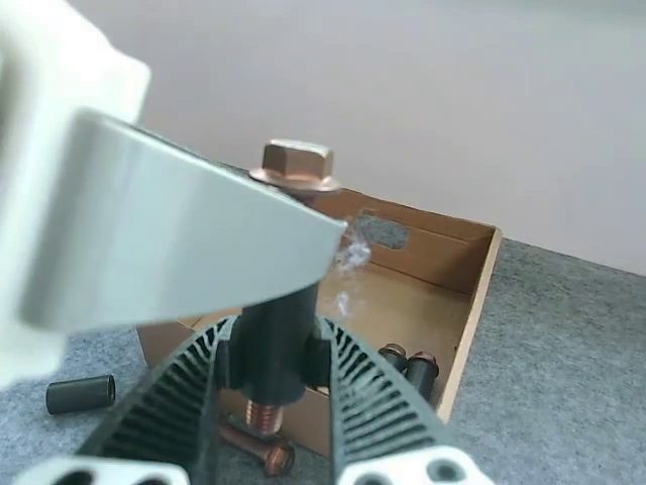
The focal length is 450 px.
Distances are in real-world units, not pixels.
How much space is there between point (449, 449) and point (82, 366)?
0.306m

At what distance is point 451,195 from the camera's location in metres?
0.456

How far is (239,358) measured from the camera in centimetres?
11.2

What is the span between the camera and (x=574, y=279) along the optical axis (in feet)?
1.367

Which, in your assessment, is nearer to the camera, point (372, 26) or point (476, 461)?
point (476, 461)

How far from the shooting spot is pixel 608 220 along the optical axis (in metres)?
0.407

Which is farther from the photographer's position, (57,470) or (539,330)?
(539,330)

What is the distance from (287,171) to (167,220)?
0.146ft

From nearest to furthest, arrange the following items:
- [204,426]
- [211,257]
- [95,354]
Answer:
[211,257], [204,426], [95,354]

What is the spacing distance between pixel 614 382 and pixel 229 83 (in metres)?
0.453

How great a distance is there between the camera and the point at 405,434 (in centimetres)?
8.1

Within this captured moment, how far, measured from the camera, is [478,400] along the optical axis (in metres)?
0.301

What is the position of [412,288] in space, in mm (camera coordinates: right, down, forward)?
(70, 39, 388)

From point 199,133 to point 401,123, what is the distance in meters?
0.262

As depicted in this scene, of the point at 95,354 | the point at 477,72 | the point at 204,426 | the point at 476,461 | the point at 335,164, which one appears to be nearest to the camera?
the point at 204,426

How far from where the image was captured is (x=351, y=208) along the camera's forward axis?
1.288 feet

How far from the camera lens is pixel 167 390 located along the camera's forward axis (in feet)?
0.296

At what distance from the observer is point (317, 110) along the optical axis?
0.472 m

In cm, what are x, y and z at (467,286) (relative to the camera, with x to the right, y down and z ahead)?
(11.3, 3.6, 37.5)

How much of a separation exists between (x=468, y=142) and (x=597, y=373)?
218 millimetres

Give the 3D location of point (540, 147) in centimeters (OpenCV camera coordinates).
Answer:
(18.3, -8.3, 39.8)

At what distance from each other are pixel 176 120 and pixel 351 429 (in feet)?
1.826

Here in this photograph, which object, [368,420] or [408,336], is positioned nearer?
[368,420]
